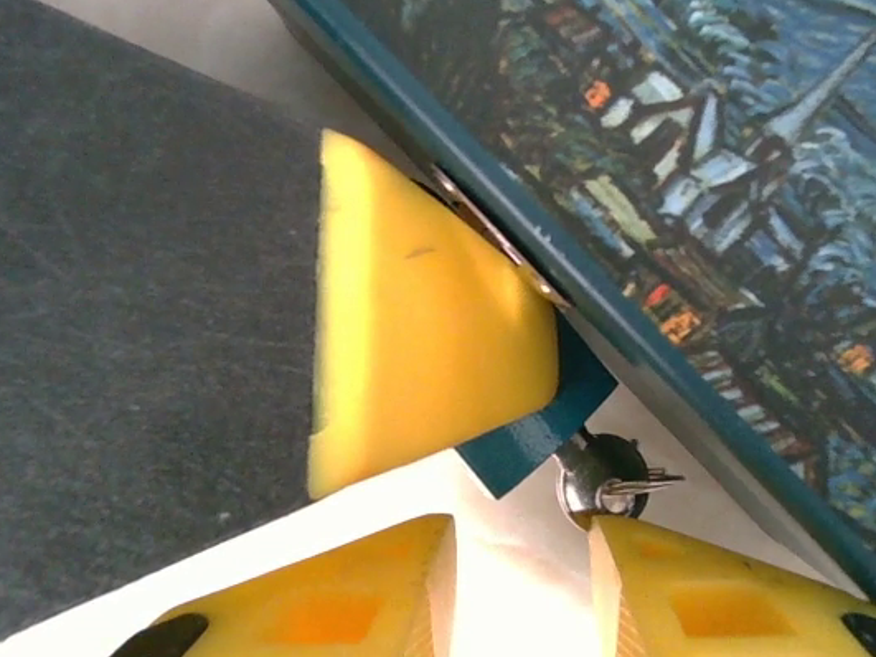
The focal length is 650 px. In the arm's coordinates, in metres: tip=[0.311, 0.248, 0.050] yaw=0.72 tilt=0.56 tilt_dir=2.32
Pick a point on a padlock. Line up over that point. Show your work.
Padlock: pixel (599, 479)
Spot straight below the gripper: (529, 492)
Offset right in the image ≈ 0.012 m
Offset up in the image ≈ 0.005 m
Image right, in the arm's axes = (cos(yaw), sin(yaw)) = (cos(0.72), sin(0.72)) = (0.752, 0.659)
Image up, in the arm's axes = (-sin(yaw), cos(yaw)) = (-0.659, 0.752)
Move = offset right × image right + offset up × image up = 0.012 × (0.752, 0.659) + 0.005 × (-0.659, 0.752) = (0.006, 0.012) m
Target = tip + move = (0.311, 0.248) + (0.006, 0.012) = (0.317, 0.260) m
Length of the move = √(0.006² + 0.012²) = 0.013 m
Lined up already (within 0.02 m)? 0.013 < 0.02, so yes
